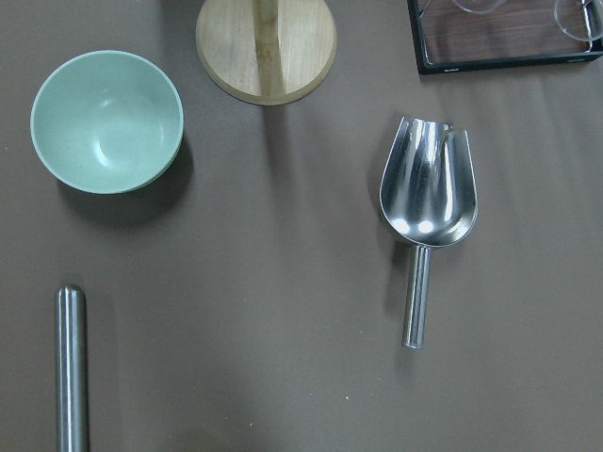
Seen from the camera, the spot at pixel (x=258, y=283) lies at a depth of 0.44 meters.
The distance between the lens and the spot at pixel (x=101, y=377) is 0.42 meters.
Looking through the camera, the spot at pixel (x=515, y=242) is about 0.46 meters away.
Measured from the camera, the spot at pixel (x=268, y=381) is 0.43 meters away.
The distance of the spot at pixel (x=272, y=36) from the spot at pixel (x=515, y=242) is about 0.34 meters.
